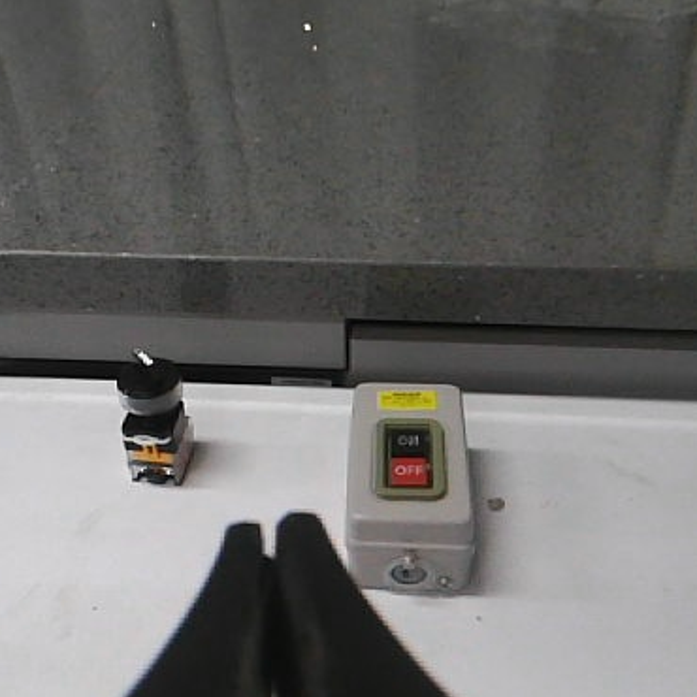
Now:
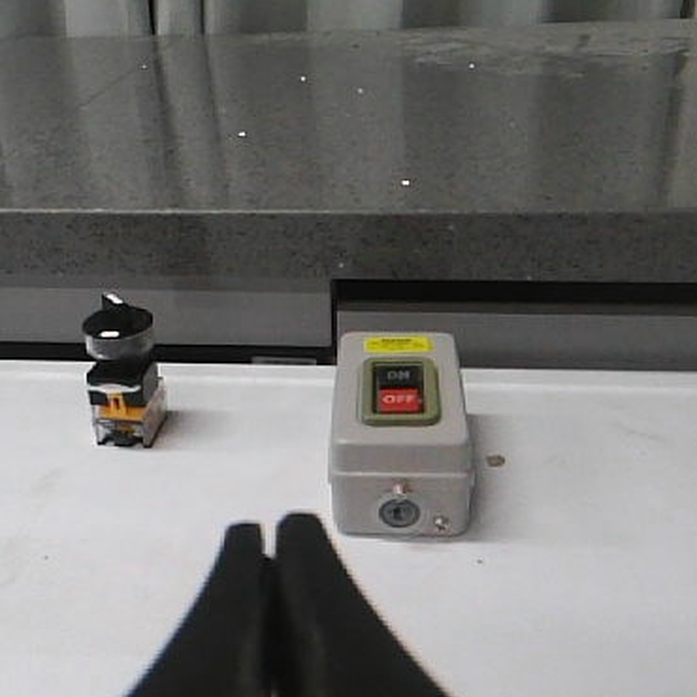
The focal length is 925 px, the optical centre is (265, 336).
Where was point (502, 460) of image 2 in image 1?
[501, 504]
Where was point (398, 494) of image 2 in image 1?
[407, 562]
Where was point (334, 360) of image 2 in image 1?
[348, 385]
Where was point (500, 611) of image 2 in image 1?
[494, 672]
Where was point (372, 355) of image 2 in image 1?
[384, 414]
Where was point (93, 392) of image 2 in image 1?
[128, 442]
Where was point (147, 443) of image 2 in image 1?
[178, 480]
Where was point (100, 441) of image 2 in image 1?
[135, 478]
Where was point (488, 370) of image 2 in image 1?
[492, 396]
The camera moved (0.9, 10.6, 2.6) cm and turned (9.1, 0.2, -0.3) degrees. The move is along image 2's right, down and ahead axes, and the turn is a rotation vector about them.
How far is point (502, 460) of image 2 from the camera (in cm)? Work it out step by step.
Same point in image 1: (501, 504)
Lens distortion: small
With the camera's turn undone = (501, 504) rotated by (-9.1, -0.2, 0.3) degrees = (506, 663)
Shift in y = 663 - 460 = 203 px
Pixels from centre = 663 - 336 = 327 px
Depth = (focal length * move down - pixels from centre * move ahead) / shift = (925 * 10.6 - 327 * 2.6) / 203 = (9805 - 850.2) / 203 = 8954.8 / 203 = 44.1 cm
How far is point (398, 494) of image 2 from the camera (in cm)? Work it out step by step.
Same point in image 1: (407, 562)
Lens distortion: small
With the camera's turn undone = (407, 562) rotated by (-9.1, -0.2, 0.3) degrees = (410, 726)
Shift in y = 726 - 494 = 232 px
Pixels from centre = 726 - 336 = 390 px
Depth = (focal length * move down - pixels from centre * move ahead) / shift = (925 * 10.6 - 390 * 2.6) / 232 = (9805 - 1014) / 232 = 8791 / 232 = 37.9 cm
